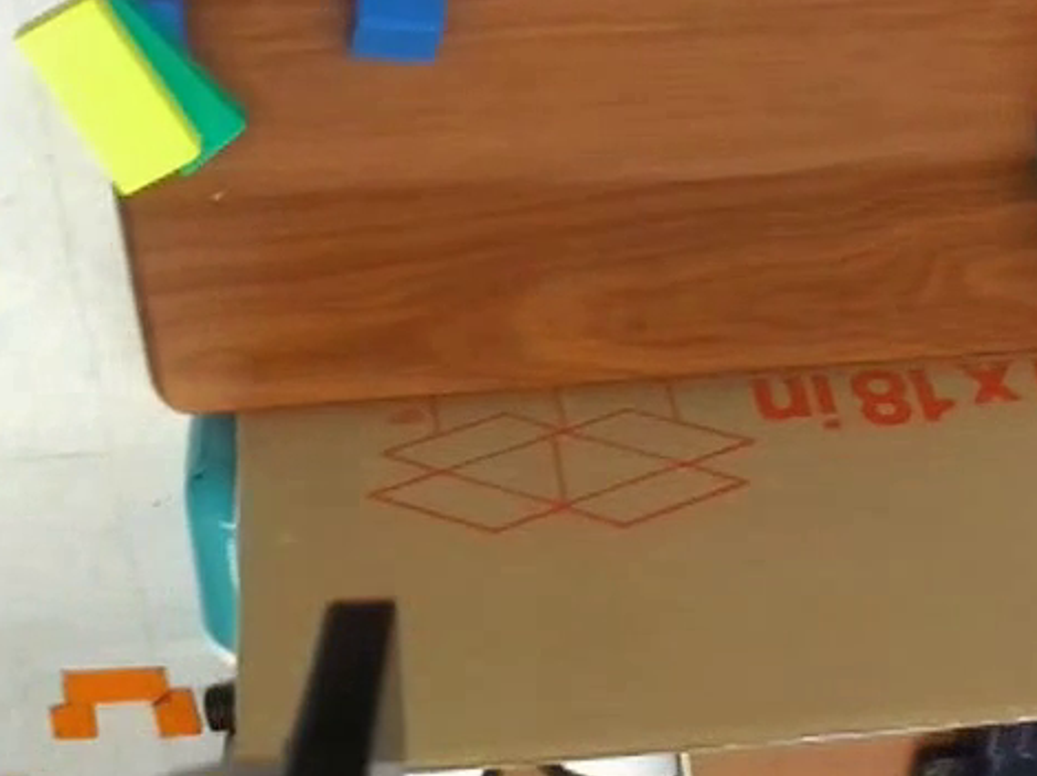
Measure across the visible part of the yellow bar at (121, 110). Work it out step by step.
Physical span: about 5.8 cm
Endpoints: (55, 12), (165, 174)
Span in pixels = sqrt((165 - 55)^2 + (174 - 12)^2) = 196 px
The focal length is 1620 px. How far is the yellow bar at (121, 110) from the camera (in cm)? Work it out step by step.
Depth = focal length * physical span / span in pixels = 1620 * 5.8 / 196 = 47.9 cm
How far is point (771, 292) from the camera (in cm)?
63.7
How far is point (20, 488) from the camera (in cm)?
152.6
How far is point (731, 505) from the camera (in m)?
0.630
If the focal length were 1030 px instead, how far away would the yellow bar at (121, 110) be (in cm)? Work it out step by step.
Depth = focal length * physical span / span in pixels = 1030 * 5.8 / 196 = 30.5 cm
